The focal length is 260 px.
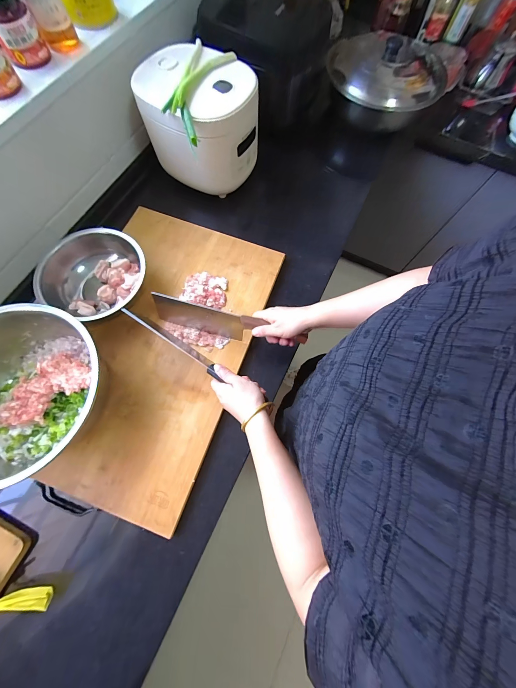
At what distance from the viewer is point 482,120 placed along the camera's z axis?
803mm

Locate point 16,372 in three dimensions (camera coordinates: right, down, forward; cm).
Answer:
(-45.9, 5.4, 50.5)

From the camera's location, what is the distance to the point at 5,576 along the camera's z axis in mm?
423

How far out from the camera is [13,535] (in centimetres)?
44.5

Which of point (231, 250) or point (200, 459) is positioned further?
point (231, 250)

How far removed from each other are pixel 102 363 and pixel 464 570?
58.3 cm

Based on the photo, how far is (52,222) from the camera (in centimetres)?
60.1

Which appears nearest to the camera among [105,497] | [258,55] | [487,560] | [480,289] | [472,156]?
[487,560]

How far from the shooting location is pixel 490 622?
0.119 meters

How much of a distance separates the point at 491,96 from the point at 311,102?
61.1 centimetres

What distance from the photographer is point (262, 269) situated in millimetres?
588

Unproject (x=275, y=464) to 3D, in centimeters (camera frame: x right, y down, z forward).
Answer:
(2.4, 15.4, 33.1)

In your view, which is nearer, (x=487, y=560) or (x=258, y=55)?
(x=487, y=560)

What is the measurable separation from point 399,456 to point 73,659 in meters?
0.570

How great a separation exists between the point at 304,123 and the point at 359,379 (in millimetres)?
849

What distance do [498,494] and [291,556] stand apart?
23.4 cm

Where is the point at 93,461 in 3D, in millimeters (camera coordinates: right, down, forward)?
(-291, 208, 471)

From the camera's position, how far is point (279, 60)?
1.890 ft

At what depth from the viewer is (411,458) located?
169 mm

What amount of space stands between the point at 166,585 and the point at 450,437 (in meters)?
0.506

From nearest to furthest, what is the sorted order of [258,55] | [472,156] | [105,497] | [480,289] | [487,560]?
[487,560] < [480,289] < [105,497] < [258,55] < [472,156]

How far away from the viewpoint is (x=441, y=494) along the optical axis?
149mm

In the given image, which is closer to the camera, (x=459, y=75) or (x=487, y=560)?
(x=487, y=560)
